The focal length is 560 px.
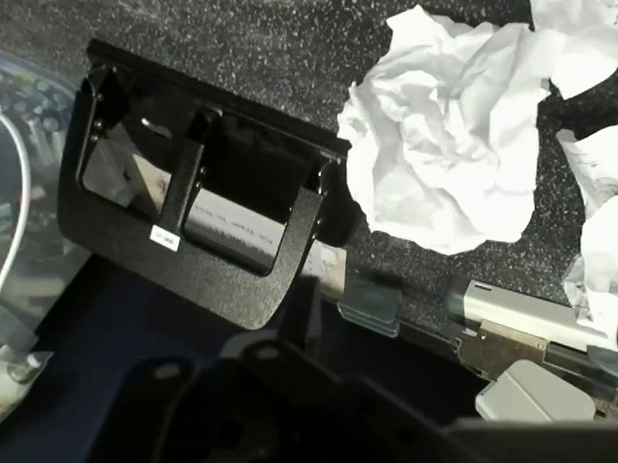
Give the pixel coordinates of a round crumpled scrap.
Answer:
(447, 132)

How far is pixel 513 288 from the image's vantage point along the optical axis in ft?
1.564

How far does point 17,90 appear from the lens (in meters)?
0.583

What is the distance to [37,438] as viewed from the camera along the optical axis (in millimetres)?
633

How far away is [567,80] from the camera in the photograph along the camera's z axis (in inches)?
9.76

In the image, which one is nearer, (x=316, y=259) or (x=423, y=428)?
(x=423, y=428)

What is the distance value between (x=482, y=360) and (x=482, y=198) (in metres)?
0.301

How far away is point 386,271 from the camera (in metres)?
0.569

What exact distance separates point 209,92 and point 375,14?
183 millimetres

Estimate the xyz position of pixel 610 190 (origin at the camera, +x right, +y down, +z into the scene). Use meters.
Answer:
(0.160, -0.022, 0.283)

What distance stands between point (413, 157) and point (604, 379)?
324 millimetres

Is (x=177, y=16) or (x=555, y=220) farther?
(x=177, y=16)

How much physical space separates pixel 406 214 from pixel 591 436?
0.653 ft

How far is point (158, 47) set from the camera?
1.528ft

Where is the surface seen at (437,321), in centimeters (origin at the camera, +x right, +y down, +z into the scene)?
(13.8, 9.7, 59.2)

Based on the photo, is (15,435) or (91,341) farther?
(91,341)

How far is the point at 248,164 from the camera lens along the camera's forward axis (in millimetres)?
501

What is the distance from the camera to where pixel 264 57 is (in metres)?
0.408
